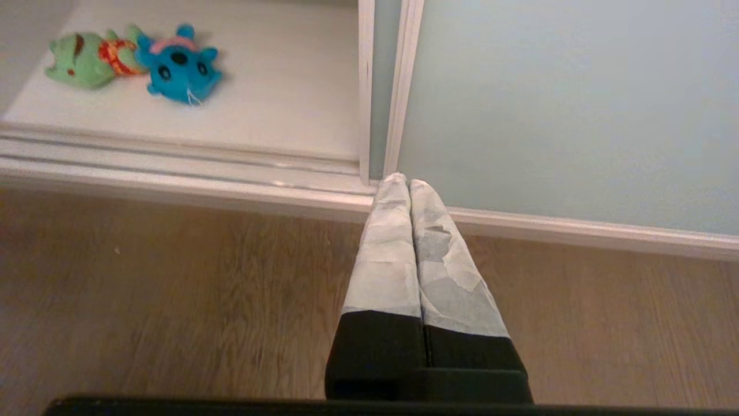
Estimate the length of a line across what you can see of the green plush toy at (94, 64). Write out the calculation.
Actual size ~ 10.6 cm
Endpoints: (90, 33), (98, 87)
Apparent size = sqrt((98 - 90)**2 + (87 - 33)**2) = 55 px
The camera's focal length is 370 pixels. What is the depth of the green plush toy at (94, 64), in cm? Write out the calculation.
Depth = focal length * actual size / apparent size = 370 * 10.6 / 55 = 71.3 cm
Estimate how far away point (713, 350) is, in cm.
72.2
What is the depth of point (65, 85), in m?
0.79
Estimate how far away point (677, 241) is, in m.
0.73
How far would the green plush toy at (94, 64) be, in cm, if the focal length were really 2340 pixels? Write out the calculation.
Depth = focal length * actual size / apparent size = 2340 * 10.6 / 55 = 451.0 cm
